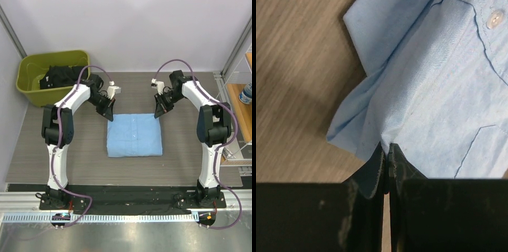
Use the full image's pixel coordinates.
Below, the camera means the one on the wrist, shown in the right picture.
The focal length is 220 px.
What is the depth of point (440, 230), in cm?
3.0
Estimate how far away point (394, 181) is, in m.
0.082
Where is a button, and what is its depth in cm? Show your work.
Position in the image: (494, 19)
Endpoints: (489, 28), (501, 11)
Span in pixels = sqrt((501 - 489)**2 + (28 - 11)**2) = 21 px
Real span ~ 1.5 cm
Depth = focal length * real span / span in pixels = 220 * 1.5 / 21 = 15.7 cm
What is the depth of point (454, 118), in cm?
18.9
